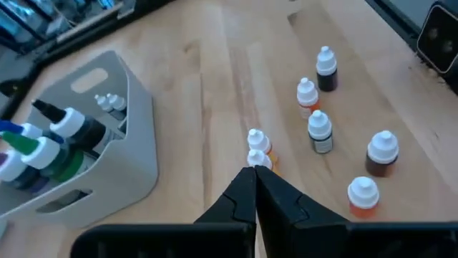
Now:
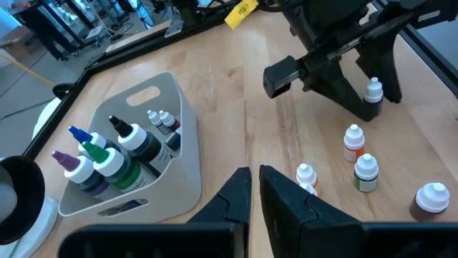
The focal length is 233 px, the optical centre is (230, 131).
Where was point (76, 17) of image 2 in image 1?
[31, 11]
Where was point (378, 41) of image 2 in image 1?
out of view
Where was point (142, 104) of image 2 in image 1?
[89, 90]
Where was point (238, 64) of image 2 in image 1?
[194, 38]
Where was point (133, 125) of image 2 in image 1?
[67, 110]
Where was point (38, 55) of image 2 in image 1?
out of view
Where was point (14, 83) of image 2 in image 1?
out of view
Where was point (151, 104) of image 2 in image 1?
[98, 89]
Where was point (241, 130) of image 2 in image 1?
[198, 106]
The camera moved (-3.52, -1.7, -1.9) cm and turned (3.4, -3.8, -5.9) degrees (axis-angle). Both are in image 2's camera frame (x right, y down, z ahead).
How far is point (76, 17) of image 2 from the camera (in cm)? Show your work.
Same point in image 1: (31, 11)
Lens distortion: small
Corrected for the turn = (31, 11) rotated by (-3.4, 3.8, 5.9) degrees = (73, 16)
Disparity in x = 73 - 76 = -3 px, too small to triangulate
Estimated depth ≈ 421.0 cm
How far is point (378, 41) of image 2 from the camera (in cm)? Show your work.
Same point in image 1: out of view, so can't triangulate
Estimated depth ≈ 23.0 cm
